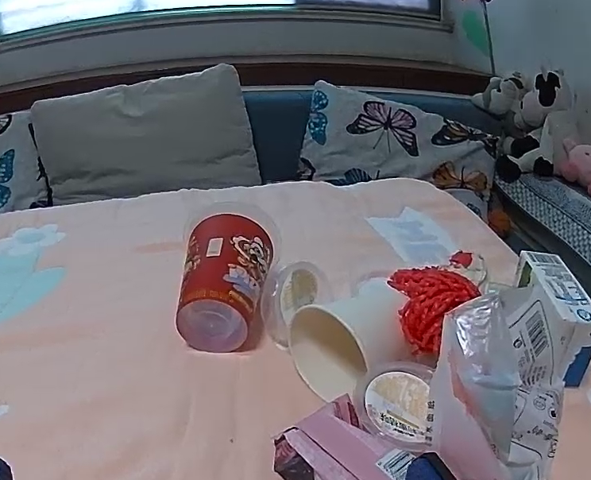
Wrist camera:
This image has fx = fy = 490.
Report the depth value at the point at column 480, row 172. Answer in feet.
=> Somewhere near 5 ft.
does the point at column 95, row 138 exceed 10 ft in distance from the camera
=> No.
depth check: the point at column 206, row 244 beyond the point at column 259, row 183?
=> No.
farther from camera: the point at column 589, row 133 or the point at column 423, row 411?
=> The point at column 589, row 133 lies farther out.
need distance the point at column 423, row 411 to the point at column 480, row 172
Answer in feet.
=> Just about 4 ft.
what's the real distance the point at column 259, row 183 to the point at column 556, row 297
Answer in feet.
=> Just about 4 ft.
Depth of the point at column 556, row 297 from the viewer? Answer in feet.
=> Maybe 1 ft.
